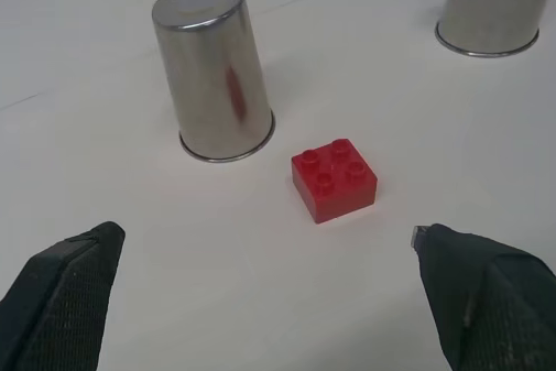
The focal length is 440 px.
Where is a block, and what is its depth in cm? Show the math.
Position in the image: (333, 178)
Edge pixels: (299, 192), (369, 166)
Size in the image = √((369 - 299)² + (192 - 166)²) = 75 px
True size ≈ 3.5 cm
Depth = focal length × true size / size in the image = 440 × 3.5 / 75 = 20.5 cm
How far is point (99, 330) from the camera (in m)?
0.088
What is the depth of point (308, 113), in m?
0.259
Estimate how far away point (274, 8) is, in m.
0.338
